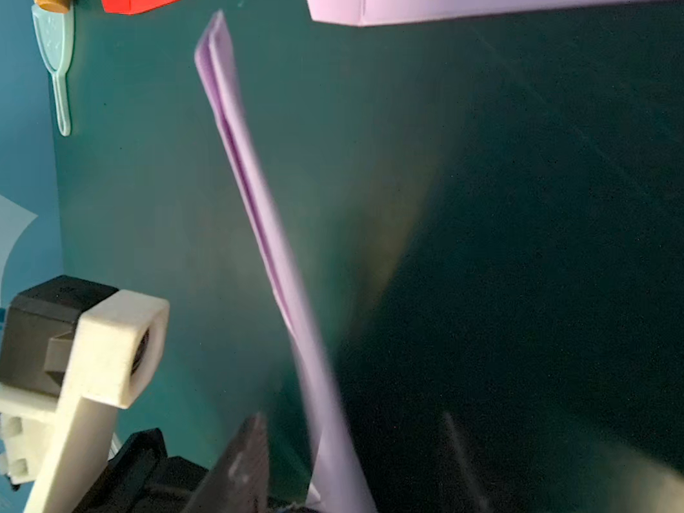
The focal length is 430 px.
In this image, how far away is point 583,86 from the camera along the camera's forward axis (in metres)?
0.090

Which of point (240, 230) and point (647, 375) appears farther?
point (240, 230)

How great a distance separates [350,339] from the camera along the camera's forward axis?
6.39 inches

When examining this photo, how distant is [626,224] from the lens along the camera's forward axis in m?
0.091

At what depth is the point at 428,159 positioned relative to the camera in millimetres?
122

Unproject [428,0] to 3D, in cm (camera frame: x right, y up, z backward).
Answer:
(2.4, 6.5, -11.0)

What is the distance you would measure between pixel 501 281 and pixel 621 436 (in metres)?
0.039

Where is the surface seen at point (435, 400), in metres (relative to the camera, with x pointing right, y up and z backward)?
(0.029, -0.040, -0.139)

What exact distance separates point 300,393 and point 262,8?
0.149 m

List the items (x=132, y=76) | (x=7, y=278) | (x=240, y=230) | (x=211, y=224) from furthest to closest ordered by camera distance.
(x=7, y=278)
(x=132, y=76)
(x=211, y=224)
(x=240, y=230)

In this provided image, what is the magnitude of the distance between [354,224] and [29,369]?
11.1cm

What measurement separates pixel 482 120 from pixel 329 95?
5.8cm

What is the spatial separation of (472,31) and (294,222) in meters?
0.096

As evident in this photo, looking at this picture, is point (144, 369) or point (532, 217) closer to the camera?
point (532, 217)

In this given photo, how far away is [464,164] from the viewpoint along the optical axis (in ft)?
0.375

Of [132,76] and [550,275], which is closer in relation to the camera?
[550,275]

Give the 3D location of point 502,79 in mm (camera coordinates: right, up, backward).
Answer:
(39, 41, -102)

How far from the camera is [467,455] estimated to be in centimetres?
8.5

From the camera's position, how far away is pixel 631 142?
0.087 meters

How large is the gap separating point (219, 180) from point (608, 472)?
18.0 centimetres

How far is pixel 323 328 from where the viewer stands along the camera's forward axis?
173 millimetres

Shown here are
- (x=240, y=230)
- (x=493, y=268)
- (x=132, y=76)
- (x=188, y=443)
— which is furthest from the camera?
(x=188, y=443)

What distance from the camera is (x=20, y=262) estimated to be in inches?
20.83
